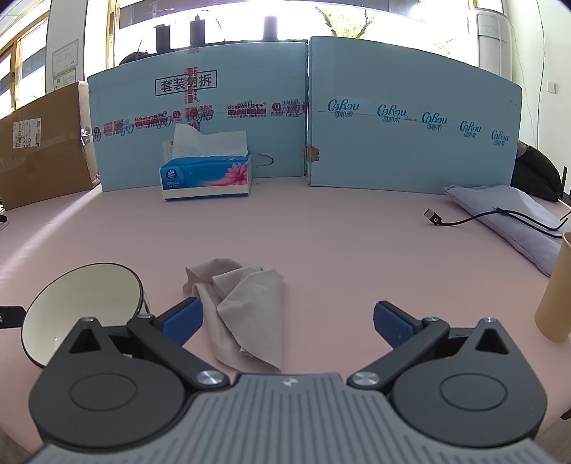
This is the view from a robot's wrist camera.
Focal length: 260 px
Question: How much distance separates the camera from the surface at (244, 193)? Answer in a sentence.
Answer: It's roughly 17.4 inches from the lens.

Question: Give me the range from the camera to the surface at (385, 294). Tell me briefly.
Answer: Around 9.3 inches.

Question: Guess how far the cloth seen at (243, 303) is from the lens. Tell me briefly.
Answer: Maybe 7.5 inches.

